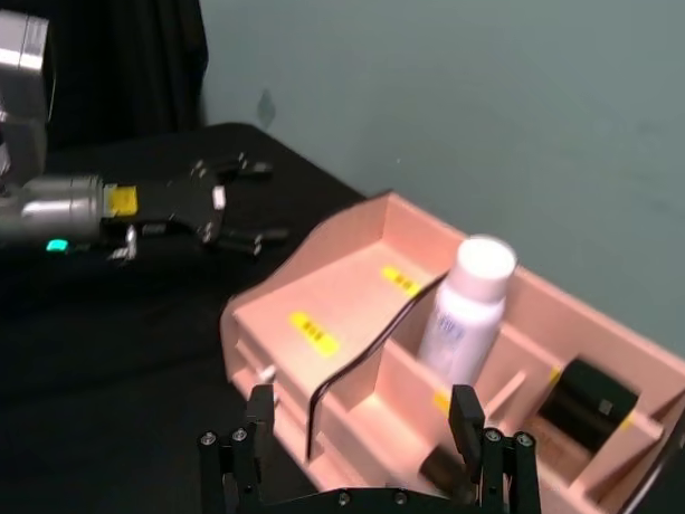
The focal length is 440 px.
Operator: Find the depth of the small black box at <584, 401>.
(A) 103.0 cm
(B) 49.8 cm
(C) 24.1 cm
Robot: (C)
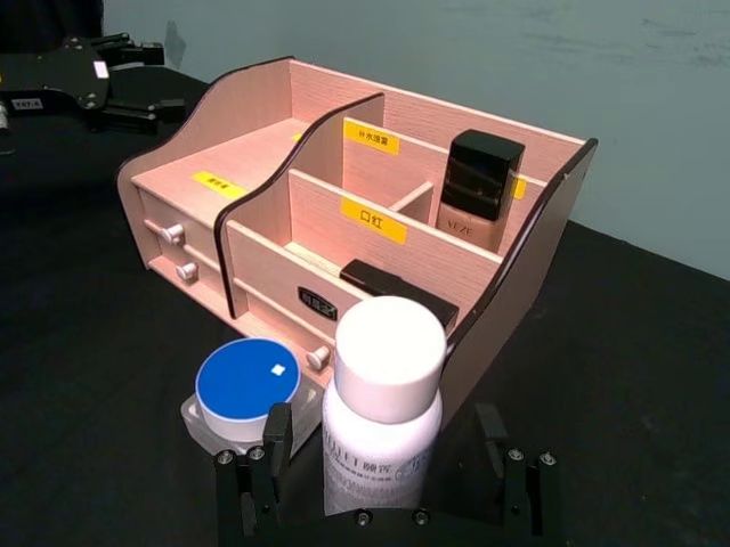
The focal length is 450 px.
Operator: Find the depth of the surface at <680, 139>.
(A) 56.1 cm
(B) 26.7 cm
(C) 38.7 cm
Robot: (C)
